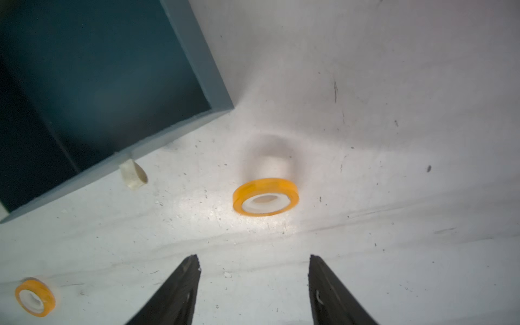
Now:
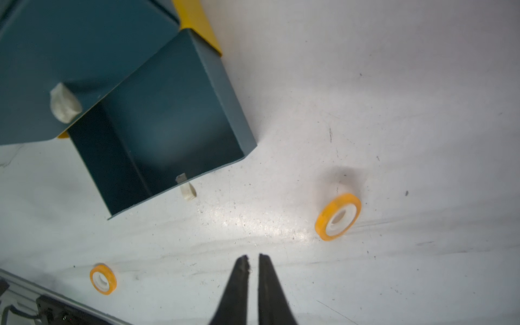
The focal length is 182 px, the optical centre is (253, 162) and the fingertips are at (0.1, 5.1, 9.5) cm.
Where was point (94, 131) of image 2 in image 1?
out of view
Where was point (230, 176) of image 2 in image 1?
[198, 155]
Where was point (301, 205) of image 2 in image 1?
[294, 190]
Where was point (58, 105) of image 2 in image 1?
out of view
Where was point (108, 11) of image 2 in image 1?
out of view
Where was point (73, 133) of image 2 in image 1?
out of view
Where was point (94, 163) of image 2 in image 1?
out of view
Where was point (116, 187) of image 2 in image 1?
[32, 174]
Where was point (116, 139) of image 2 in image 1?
[26, 104]
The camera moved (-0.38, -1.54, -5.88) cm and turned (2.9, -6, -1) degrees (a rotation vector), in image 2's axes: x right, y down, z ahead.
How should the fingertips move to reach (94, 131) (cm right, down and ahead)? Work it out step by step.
Match in image 1: out of view, so can't triangulate
Depth ≈ 23.3 cm
Right of the camera ≈ -20.4 cm
Down from the camera ≈ -3.7 cm
From the fingertips = (right, down, depth) - fingertips = (-20.4, -3.7, 23.3) - (0.1, 5.1, 9.5) = (-20.5, -8.8, 13.8) cm
Between the fingers? no
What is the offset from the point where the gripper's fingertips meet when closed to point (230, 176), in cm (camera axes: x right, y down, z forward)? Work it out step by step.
Match in image 1: (198, 155)
Lens distortion: small
With the camera's turn undone = (198, 155) rotated by (-2.9, 6, 1) degrees = (218, 164)
Disparity in x = 218 - 230 = -12 px
Pixels from centre = 218 - 253 = -35 px
Depth = (focal length * move right - pixels from centre * move ahead) / disparity = (182 * (-0.38) - (-35) * (-5.88)) / (-12) = (-69.16 - 205.8) / (-12) = -274.96 / (-12) = 22.9 cm
Right of the camera ≈ -2.9 cm
Down from the camera ≈ 1.6 cm
From the fingertips = (right, down, depth) - fingertips = (-2.9, 1.6, 22.9) - (0.1, 5.1, 9.5) = (-3.0, -3.5, 13.4) cm
Between the fingers? no
